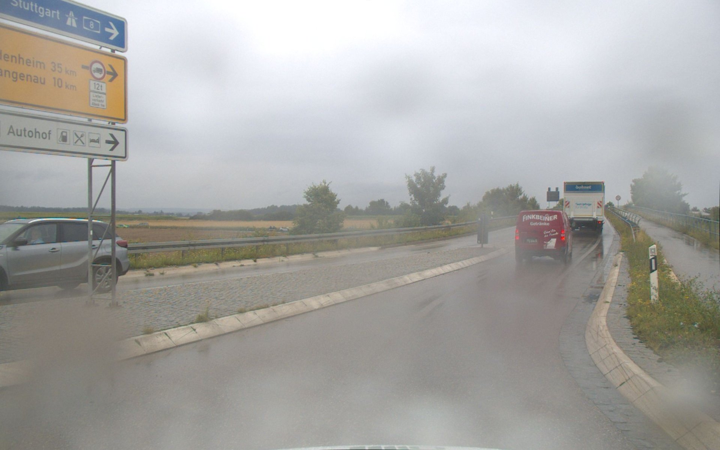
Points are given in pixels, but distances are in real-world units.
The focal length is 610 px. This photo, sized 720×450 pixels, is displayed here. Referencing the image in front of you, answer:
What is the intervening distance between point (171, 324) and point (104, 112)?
3209 millimetres

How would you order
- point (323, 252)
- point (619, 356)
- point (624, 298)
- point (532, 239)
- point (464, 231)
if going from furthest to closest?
point (464, 231) → point (323, 252) → point (532, 239) → point (624, 298) → point (619, 356)

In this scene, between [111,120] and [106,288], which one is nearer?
[111,120]

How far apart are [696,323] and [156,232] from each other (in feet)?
25.4

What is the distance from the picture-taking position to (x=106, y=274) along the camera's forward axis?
44.5ft

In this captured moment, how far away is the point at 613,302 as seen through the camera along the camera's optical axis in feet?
38.0

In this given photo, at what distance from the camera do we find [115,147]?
9.28 metres

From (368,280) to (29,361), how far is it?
899cm

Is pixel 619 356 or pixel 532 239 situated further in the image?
pixel 532 239

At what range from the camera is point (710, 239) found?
31474 millimetres

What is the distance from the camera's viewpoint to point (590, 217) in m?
39.7

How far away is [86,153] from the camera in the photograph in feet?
29.0

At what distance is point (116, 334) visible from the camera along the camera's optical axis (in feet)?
24.3

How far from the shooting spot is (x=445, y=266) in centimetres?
1894

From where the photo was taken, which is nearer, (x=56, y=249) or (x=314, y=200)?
(x=56, y=249)

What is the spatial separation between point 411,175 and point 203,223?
137 ft

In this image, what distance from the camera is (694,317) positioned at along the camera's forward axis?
7.84 m

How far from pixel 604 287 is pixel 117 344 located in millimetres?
12249

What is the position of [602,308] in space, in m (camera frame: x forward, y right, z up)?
(11.08, 4.33, -1.51)

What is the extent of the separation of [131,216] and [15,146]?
6.46ft

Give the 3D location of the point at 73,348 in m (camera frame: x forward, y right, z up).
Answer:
(6.53, -3.15, -1.31)

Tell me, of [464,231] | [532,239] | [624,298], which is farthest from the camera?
[464,231]

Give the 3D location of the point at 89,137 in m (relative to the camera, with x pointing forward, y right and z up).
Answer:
(8.88, -4.05, 1.17)
